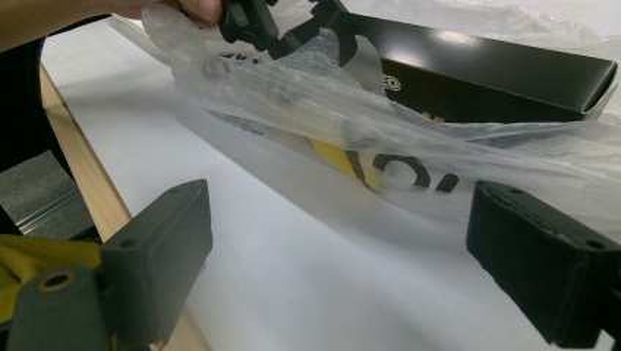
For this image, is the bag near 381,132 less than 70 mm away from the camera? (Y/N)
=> N
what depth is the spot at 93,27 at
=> 495 mm
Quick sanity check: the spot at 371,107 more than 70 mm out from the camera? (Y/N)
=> Y
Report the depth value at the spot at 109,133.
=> 273 mm
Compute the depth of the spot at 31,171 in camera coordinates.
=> 1476 mm
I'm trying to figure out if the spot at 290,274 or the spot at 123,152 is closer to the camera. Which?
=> the spot at 290,274
